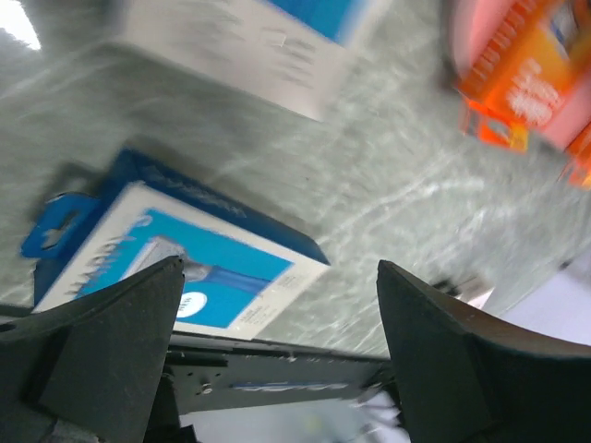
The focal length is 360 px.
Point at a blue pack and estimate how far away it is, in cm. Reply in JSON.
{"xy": [249, 263], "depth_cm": 27.4}
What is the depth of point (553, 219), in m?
0.602
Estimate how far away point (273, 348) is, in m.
0.471
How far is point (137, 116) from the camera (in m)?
0.202
